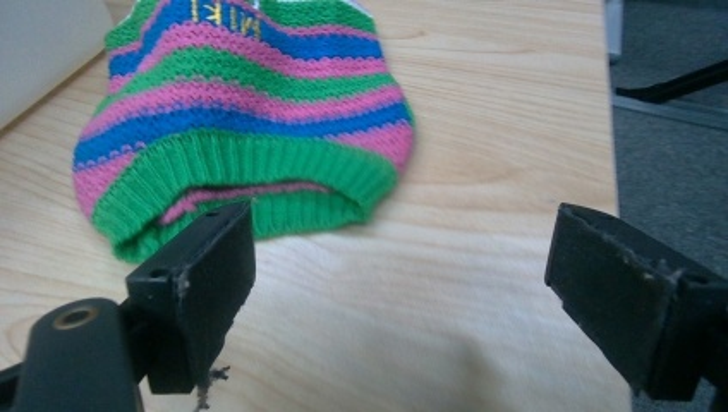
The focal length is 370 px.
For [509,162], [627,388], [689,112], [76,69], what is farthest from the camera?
[689,112]

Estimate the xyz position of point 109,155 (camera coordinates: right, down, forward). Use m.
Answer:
(-0.099, -0.019, 0.144)

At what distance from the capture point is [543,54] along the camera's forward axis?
0.22 metres

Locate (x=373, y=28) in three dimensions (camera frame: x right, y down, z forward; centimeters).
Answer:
(0.6, -10.2, 21.4)

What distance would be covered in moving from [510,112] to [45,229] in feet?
0.71

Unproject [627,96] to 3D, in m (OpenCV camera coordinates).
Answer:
(0.792, -0.326, 1.110)

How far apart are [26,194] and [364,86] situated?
159 mm

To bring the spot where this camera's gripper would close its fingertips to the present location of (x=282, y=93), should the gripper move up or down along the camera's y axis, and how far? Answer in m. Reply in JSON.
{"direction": "up", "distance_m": 0.059}

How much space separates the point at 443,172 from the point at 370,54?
0.08m

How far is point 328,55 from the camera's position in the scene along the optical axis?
7.51 inches

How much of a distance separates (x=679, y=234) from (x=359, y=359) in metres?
1.02

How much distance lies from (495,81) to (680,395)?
17.2cm

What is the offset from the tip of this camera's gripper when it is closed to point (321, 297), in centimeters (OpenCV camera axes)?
(-2.3, 2.6, 1.9)

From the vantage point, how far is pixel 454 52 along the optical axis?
8.64 inches

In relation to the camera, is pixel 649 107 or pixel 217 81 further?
pixel 649 107

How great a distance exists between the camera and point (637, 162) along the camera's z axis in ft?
3.17

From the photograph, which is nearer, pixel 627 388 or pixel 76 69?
pixel 627 388

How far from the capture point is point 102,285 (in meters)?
0.14

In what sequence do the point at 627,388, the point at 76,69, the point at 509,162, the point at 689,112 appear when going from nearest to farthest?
the point at 627,388 → the point at 509,162 → the point at 76,69 → the point at 689,112

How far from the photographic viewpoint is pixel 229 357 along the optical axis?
0.394 feet

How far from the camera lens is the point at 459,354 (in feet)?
0.39

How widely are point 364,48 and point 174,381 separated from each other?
7.06 inches

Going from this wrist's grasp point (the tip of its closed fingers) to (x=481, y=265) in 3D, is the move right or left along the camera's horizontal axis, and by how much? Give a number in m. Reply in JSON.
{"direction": "right", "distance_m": 0.035}

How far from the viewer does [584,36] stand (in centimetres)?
22.7

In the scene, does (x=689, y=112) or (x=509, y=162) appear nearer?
(x=509, y=162)

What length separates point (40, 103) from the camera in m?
0.20

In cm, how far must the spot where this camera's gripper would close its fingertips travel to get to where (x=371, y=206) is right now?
3.8
